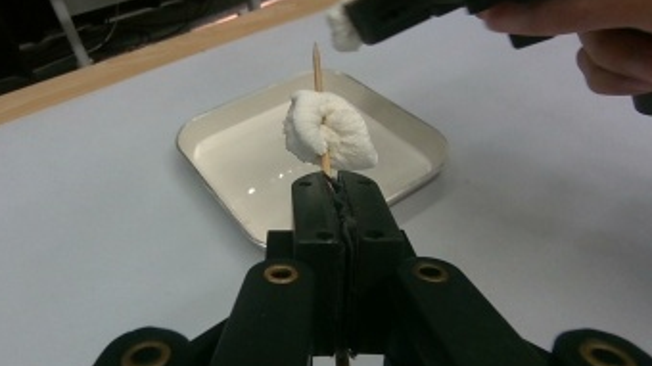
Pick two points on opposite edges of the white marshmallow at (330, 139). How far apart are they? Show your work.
Physical size ≈ 1.9 cm
Opposite edges: (330, 92), (330, 169)
Size in pixels = 169 - 92 = 77 px
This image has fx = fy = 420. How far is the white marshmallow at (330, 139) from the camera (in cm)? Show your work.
Depth = focal length · physical size / size in pixels = 420 · 1.9 / 77 = 10.4 cm
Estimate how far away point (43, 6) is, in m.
1.707
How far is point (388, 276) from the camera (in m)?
0.075
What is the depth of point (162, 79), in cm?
39.5
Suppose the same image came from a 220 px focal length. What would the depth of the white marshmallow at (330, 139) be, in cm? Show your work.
Depth = focal length · physical size / size in pixels = 220 · 1.9 / 77 = 5.4 cm
